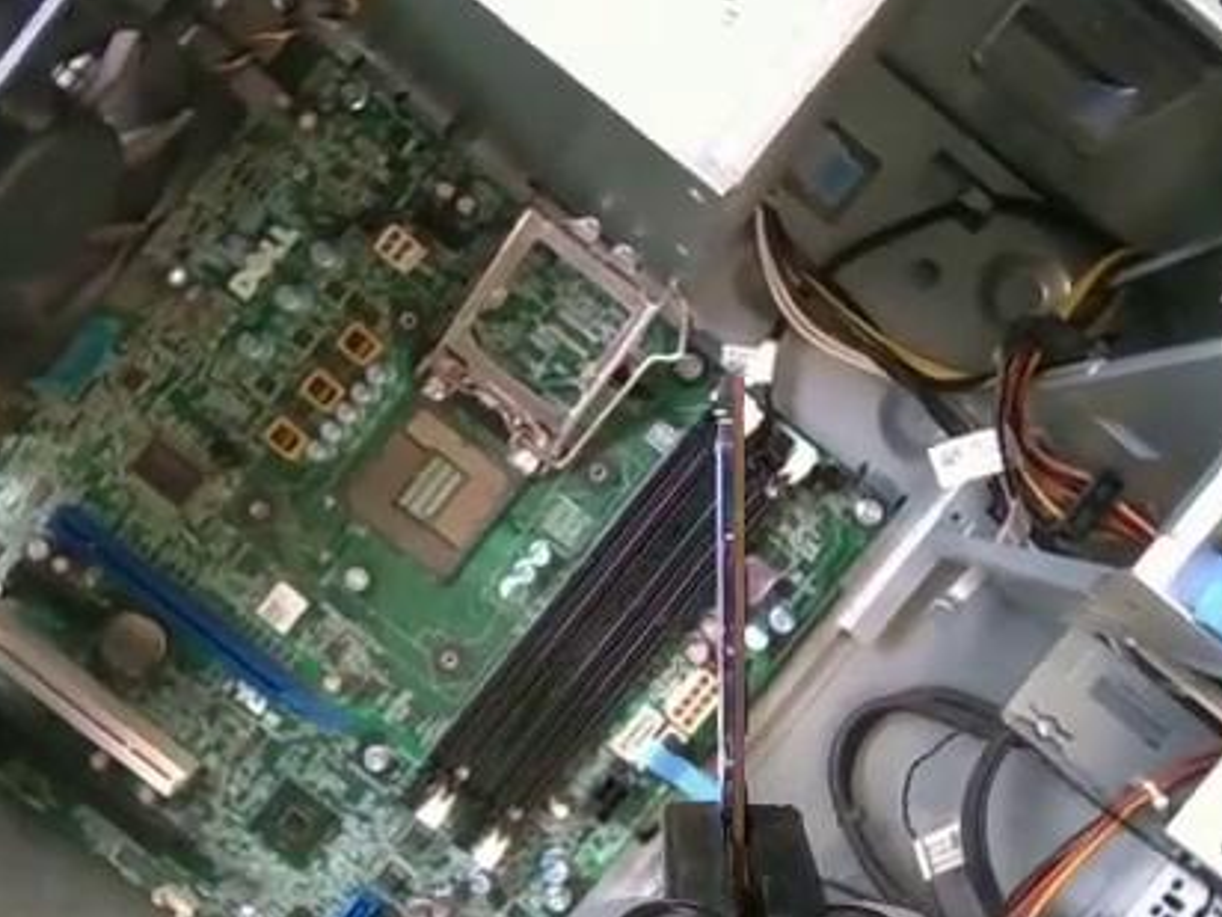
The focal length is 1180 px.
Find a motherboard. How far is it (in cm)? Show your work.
Position in the image: (309, 595)
Edge pixels: (130, 879), (607, 251)
Apparent size = √((607 − 130)² + (879 − 251)²) = 789 px
Physical size ≈ 24.6 cm
Depth = focal length × physical size / apparent size = 1180 × 24.6 / 789 = 36.8 cm
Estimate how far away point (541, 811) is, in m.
0.371
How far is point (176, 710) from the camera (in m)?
0.366
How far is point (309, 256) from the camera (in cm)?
35.8
